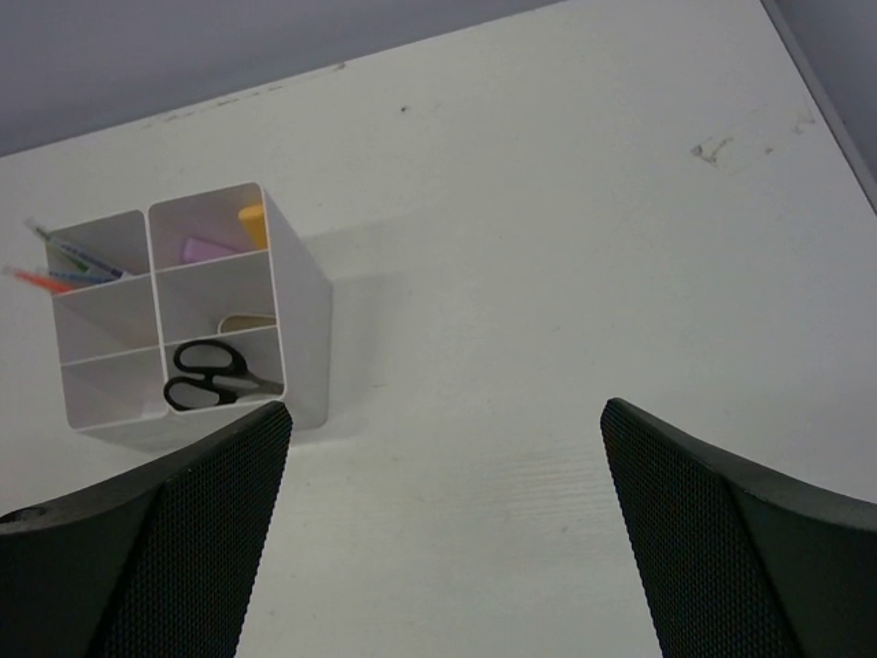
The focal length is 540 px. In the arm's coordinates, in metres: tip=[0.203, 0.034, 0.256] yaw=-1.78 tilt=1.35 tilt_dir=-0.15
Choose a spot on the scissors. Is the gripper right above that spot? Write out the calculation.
Scissors: pixel (226, 391)
Going straight down, the gripper lands at: (543, 522)
Gap right in the picture ≈ -0.222 m
Gap up in the picture ≈ 0.094 m
Picture right, in the arm's axes = (cos(yaw), sin(yaw)) = (cos(-1.78), sin(-1.78)) = (-0.208, -0.978)
Picture up, in the arm's axes = (-sin(yaw), cos(yaw)) = (0.978, -0.208)
Move = gap right * picture right + gap up * picture up = -0.222 * (-0.208, -0.978) + 0.094 * (0.978, -0.208) = (0.138, 0.198) m
Target = tip + move = (0.203, 0.034) + (0.138, 0.198) = (0.341, 0.232) m
Distance to move = sqrt(0.138^2 + 0.198^2) = 0.241 m
Lined up (within 0.02 m)? 0.241 >= 0.02, so no
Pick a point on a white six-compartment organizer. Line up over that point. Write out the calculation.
White six-compartment organizer: pixel (119, 329)
Going straight down, the gripper lands at: (543, 522)
Gap right in the picture ≈ -0.345 m
Gap up in the picture ≈ 0.163 m
Picture right, in the arm's axes = (cos(yaw), sin(yaw)) = (cos(-1.78), sin(-1.78)) = (-0.208, -0.978)
Picture up, in the arm's axes = (-sin(yaw), cos(yaw)) = (0.978, -0.208)
Move = gap right * picture right + gap up * picture up = -0.345 * (-0.208, -0.978) + 0.163 * (0.978, -0.208) = (0.231, 0.304) m
Target = tip + move = (0.203, 0.034) + (0.231, 0.304) = (0.434, 0.338) m
Distance to move = sqrt(0.231^2 + 0.304^2) = 0.382 m
Lined up already (within 0.02 m)? 0.382 >= 0.02, so no
